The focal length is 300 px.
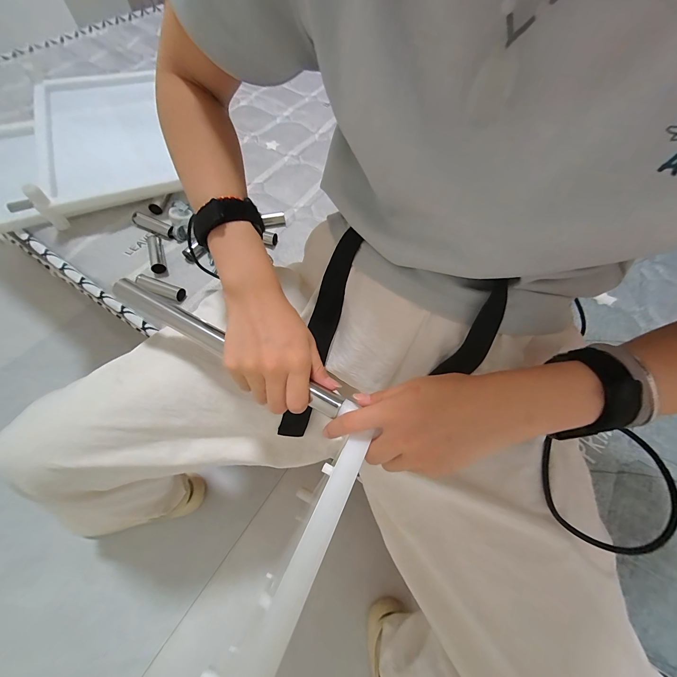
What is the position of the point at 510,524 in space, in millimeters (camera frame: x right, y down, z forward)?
(156, 169, 274)

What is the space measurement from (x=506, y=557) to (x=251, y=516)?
0.590 meters

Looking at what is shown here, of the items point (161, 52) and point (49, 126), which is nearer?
point (161, 52)

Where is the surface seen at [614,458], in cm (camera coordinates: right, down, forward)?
(36.4, 15.8, 39.9)

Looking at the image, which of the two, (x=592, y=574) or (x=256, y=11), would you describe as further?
(x=592, y=574)

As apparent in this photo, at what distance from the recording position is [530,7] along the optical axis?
0.114 meters

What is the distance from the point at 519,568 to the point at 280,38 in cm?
47.2

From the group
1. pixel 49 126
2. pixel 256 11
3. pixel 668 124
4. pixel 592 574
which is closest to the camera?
pixel 668 124

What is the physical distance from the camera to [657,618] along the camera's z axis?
322mm

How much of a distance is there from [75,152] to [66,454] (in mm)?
650

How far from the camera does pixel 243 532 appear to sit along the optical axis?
676mm

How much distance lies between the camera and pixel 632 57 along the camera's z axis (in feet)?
0.379

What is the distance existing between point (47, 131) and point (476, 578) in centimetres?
100.5

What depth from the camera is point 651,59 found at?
0.375ft

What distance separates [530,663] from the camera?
0.818ft

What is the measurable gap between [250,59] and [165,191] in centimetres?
45.6

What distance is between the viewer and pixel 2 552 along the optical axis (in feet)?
2.064

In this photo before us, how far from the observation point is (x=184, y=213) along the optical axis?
56.0cm

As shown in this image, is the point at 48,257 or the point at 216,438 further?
the point at 48,257

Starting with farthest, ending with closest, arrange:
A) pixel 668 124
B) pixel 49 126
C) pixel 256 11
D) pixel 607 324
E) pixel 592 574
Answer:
pixel 49 126 > pixel 607 324 > pixel 592 574 > pixel 256 11 > pixel 668 124

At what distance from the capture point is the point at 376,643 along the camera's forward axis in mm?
562

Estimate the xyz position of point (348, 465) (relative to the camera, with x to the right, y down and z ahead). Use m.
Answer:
(0.008, 0.099, 0.237)

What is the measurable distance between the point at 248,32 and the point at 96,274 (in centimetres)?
44.9
